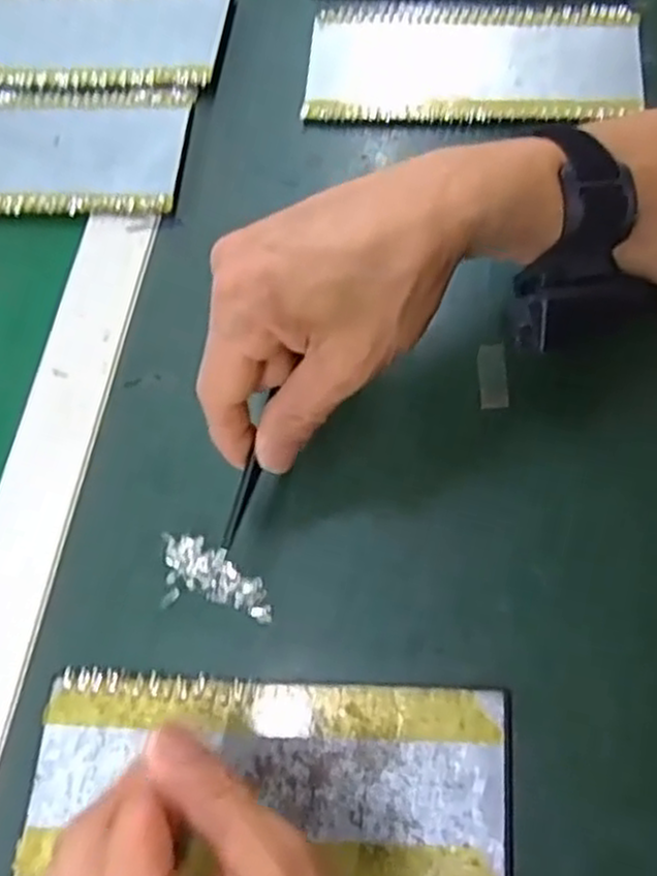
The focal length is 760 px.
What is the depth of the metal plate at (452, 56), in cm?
46.5
